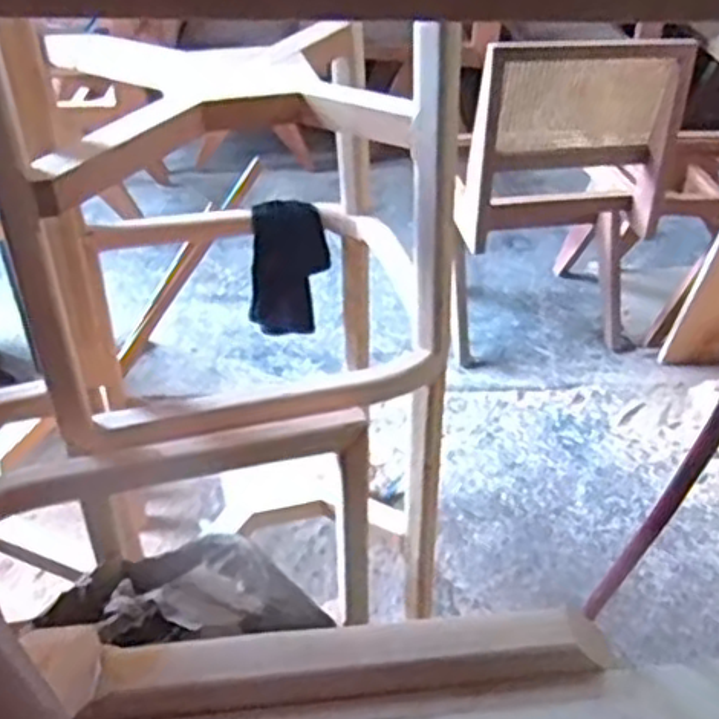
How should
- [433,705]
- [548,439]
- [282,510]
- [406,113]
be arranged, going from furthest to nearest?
[548,439] → [282,510] → [406,113] → [433,705]

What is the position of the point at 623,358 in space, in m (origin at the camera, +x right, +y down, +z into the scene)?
(0.686, -0.002, 2.206)

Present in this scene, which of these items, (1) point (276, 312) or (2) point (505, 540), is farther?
(2) point (505, 540)

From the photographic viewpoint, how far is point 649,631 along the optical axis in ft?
5.180

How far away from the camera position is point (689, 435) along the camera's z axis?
6.558 ft

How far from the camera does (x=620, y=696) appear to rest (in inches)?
22.93

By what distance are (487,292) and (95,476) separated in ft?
5.236

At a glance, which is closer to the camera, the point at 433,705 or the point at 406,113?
the point at 433,705

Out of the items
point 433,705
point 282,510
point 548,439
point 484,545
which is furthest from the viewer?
point 548,439

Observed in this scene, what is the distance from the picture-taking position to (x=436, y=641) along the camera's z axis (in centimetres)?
60.5

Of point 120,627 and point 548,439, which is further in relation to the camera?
point 548,439

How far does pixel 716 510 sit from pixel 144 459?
51.36 inches

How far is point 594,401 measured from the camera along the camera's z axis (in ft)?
6.905

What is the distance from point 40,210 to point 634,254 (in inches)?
78.99

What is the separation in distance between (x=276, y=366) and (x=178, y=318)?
0.339 m

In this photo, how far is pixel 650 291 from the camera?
2416 millimetres

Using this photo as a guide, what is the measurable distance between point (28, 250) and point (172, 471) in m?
0.302

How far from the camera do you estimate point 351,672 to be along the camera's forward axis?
590 millimetres

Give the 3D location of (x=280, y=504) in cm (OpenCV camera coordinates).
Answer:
(-13.0, 24.2, 145.1)

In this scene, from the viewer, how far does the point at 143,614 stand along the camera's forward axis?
1057 millimetres

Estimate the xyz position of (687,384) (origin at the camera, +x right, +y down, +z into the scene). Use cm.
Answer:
(81.9, 6.3, 210.7)

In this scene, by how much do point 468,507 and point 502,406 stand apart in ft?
1.126

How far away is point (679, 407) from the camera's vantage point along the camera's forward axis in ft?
6.784
